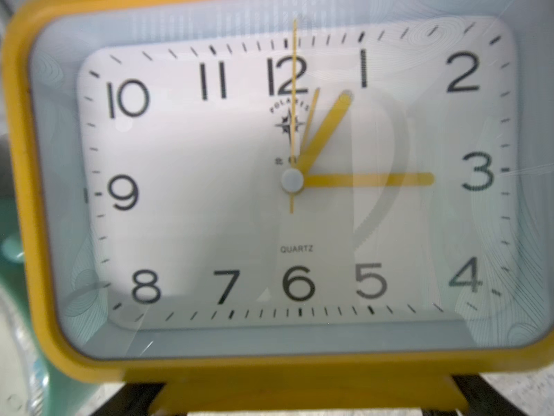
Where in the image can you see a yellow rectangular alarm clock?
[292, 180]

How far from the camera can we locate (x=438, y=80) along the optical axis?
6.3cm

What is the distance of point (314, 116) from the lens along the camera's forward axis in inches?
2.71

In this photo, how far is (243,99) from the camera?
7.2cm

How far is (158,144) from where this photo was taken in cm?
7.7

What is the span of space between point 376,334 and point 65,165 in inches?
4.18

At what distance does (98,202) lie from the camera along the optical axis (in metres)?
0.082

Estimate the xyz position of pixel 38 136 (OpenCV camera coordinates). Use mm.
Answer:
(-70, -20, 76)

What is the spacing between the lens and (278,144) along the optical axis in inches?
2.81

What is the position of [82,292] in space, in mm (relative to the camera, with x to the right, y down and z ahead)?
(-62, 25, 82)

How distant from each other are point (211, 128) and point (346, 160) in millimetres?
42

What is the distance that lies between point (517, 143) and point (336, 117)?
0.175ft

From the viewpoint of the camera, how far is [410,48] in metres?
0.063

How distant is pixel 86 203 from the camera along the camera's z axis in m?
0.082

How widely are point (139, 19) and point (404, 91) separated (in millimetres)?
79
